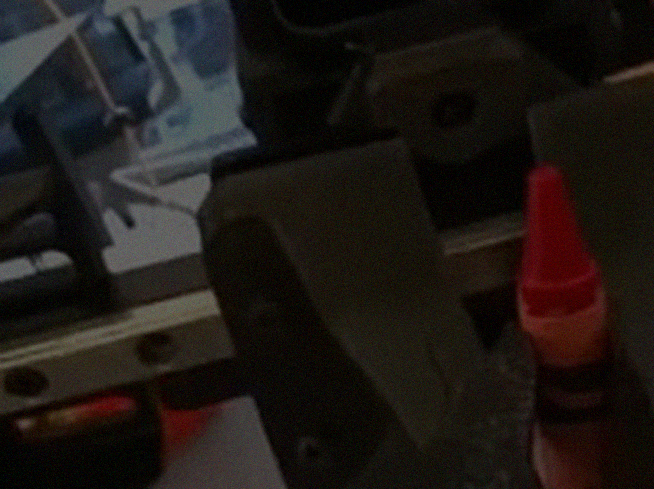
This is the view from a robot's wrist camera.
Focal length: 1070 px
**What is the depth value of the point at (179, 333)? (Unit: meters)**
About 0.166 m.

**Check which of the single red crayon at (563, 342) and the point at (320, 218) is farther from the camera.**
The point at (320, 218).

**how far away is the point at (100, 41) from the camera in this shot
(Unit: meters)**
About 2.818 m.

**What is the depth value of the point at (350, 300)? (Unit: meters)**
About 0.142 m.

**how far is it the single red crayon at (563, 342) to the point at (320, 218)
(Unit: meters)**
About 0.057 m.

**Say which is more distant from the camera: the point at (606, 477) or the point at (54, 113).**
The point at (54, 113).

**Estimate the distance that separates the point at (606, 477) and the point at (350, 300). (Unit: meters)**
About 0.066 m.

